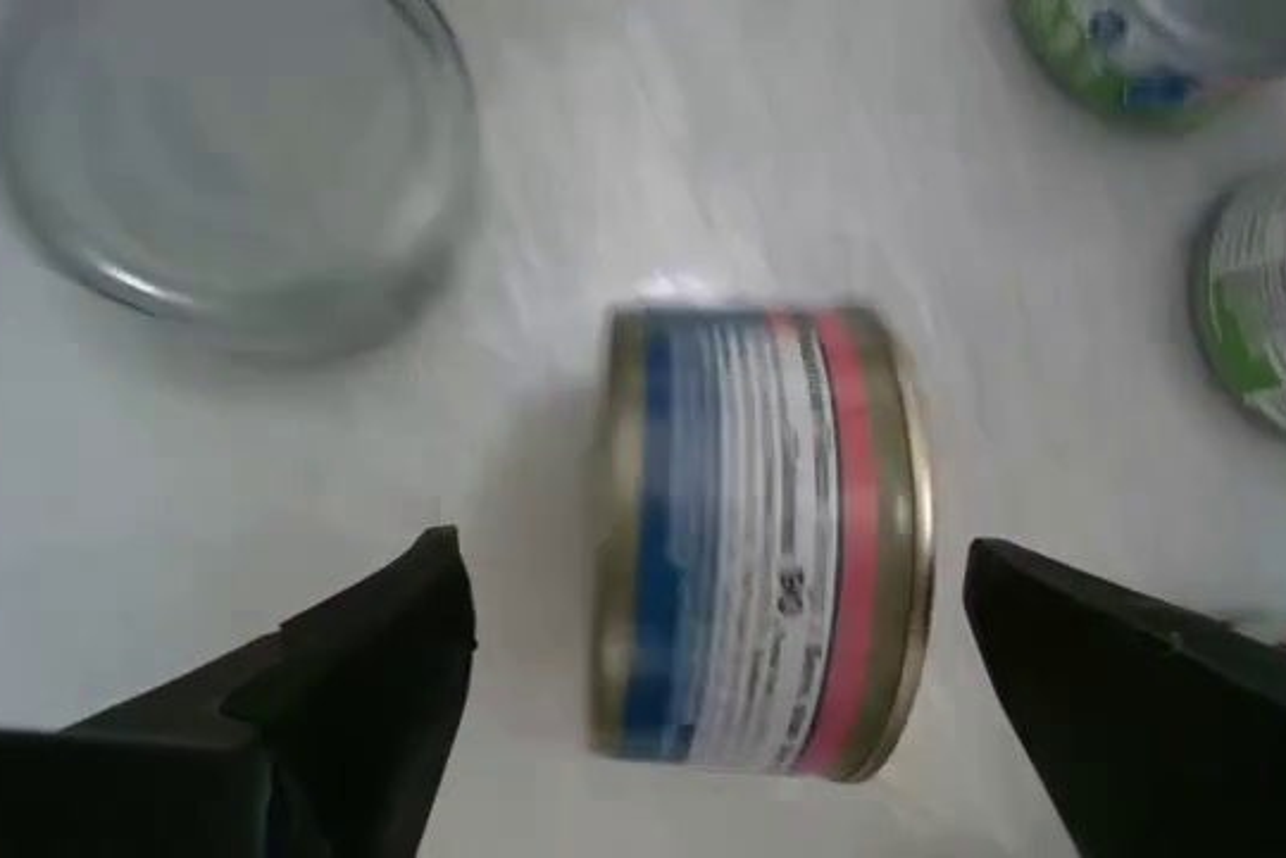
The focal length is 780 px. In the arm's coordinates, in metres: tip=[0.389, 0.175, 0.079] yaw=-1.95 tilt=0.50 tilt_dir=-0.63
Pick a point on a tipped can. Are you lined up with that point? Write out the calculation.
Tipped can: pixel (765, 537)
Going straight down, the gripper lands at: (735, 565)
Error right in the picture: about 0.004 m
Error up in the picture: about 0.004 m
Picture right, in the arm's axes = (cos(yaw), sin(yaw)) = (cos(-1.95), sin(-1.95)) = (-0.370, -0.929)
Picture up, in the arm's axes = (-sin(yaw), cos(yaw)) = (0.929, -0.370)
Move = error right * picture right + error up * picture up = 0.004 * (-0.370, -0.929) + 0.004 * (0.929, -0.370) = (0.002, -0.005) m
Goal = tip + move = (0.389, 0.175) + (0.002, -0.005) = (0.391, 0.170) m
Length of the move = sqrt(0.002^2 + (-0.005)^2) = 0.005 m
Lined up (within 0.02 m)? 0.005 < 0.02, so yes
